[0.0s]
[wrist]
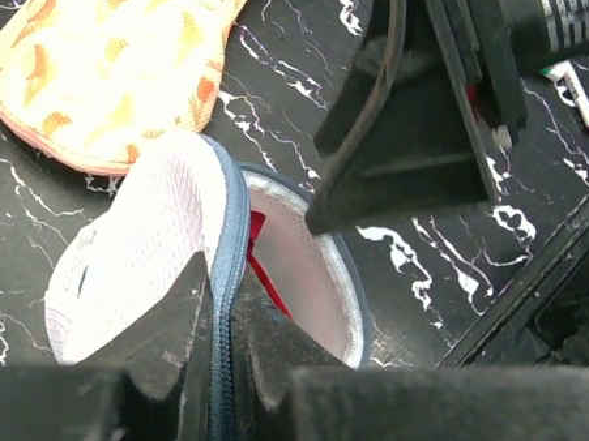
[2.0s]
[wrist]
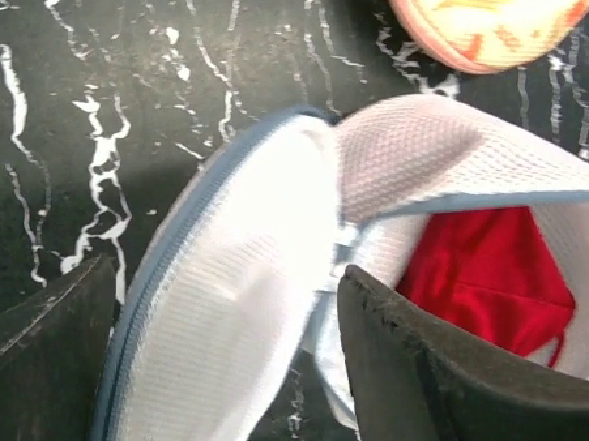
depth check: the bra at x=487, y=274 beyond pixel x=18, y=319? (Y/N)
Y
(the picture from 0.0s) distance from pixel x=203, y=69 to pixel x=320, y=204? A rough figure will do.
Around 0.21 m, point to point.
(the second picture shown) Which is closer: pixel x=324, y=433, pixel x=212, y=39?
Pixel x=212, y=39 sits closer.
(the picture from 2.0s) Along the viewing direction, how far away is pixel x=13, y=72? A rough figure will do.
I'd estimate 0.28 m.
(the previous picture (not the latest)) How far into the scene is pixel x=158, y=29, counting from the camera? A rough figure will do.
It's 0.41 m away.
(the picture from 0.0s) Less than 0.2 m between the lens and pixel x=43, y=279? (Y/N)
N
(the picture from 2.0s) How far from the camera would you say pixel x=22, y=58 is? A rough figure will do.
About 0.28 m from the camera.
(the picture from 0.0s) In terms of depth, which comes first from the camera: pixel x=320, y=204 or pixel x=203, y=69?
Pixel x=320, y=204, I think.
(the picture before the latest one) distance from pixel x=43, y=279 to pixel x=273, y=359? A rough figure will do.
Looks like 0.35 m.
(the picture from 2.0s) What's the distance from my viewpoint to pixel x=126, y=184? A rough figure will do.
About 0.31 m.
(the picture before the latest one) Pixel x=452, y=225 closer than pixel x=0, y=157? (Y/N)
N
